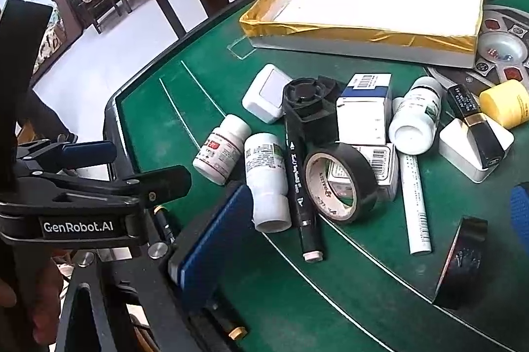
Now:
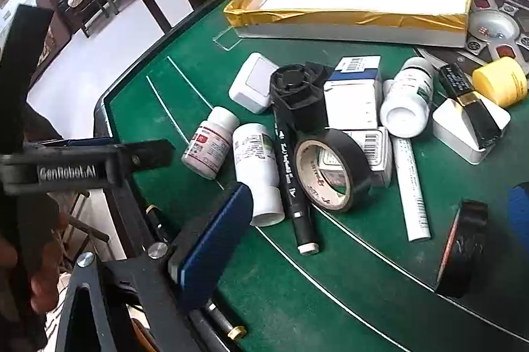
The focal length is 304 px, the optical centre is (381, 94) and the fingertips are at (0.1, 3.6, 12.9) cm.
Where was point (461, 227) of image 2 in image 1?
[461, 242]
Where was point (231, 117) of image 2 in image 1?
[244, 125]
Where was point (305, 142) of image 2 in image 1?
[315, 155]
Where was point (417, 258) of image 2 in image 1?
[417, 271]
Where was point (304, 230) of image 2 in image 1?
[309, 239]
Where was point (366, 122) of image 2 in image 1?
[375, 138]
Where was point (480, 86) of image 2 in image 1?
[487, 107]
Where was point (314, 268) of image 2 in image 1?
[317, 275]
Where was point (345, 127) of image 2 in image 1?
[354, 142]
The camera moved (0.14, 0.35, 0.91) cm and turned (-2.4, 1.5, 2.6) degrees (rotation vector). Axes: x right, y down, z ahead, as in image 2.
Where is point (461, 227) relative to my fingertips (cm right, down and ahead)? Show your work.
Match in image 1: (461, 242)
Lens distortion: too large to triangulate
Estimated depth ≈ 14.6 cm
Right of the camera ≈ 4.2 cm
Down from the camera ≈ 7.0 cm
Offset = (right, down, depth) - fingertips = (4.2, 7.0, 14.6) - (0.1, 3.6, 12.9) = (4.1, 3.4, 1.7) cm
Between the fingers? no
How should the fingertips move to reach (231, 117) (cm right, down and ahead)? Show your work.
Match in image 1: (244, 125)
Lens distortion: too large to triangulate
Estimated depth ≈ 24.5 cm
Right of the camera ≈ -13.2 cm
Down from the camera ≈ 2.0 cm
Offset = (right, down, depth) - fingertips = (-13.2, 2.0, 24.5) - (0.1, 3.6, 12.9) = (-13.3, -1.6, 11.6) cm
Between the fingers? no
